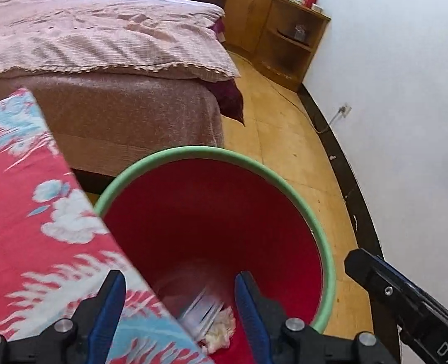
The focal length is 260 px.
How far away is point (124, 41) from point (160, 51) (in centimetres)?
11.2

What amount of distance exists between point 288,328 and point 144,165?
0.737ft

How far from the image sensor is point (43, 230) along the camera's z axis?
0.147m

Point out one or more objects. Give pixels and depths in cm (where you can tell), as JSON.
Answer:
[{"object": "bin", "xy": [319, 235], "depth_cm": 25.4}, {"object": "clear wrapper", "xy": [207, 322]}]

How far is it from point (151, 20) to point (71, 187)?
961mm

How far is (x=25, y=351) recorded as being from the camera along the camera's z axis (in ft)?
0.156

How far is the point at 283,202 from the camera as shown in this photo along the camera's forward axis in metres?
0.294

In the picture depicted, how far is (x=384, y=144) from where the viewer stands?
3.543ft

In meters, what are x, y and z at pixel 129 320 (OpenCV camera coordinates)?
(-0.054, 0.082, 0.127)

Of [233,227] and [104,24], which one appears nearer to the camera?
[233,227]

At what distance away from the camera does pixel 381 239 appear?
975 mm

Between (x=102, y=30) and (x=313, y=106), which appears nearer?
(x=102, y=30)

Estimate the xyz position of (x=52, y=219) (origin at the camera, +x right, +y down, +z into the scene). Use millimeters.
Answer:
(-126, 25, 156)

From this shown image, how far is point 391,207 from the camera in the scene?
0.965m

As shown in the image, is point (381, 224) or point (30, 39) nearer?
point (30, 39)

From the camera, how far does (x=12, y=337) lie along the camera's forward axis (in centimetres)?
9.0

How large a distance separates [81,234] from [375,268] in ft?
0.643

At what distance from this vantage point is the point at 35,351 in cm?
4.9
